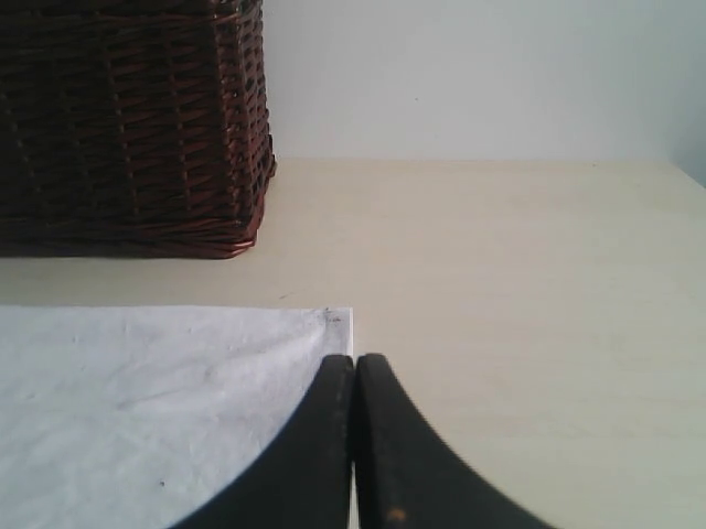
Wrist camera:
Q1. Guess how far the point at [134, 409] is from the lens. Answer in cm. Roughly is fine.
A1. 35cm

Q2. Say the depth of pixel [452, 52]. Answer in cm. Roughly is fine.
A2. 63cm

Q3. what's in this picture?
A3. a dark brown wicker basket and a white cloth sit on a pale tabletop, with black gripper fingers poking in from the bottom.

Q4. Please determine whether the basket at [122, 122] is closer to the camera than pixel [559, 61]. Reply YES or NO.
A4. YES

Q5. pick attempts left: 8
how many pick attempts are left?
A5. there are 8 pick attempts left.

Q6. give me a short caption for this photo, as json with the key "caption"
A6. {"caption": "wicker basket and white cloth on a light table"}

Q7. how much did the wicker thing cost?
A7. can't tell from a photo

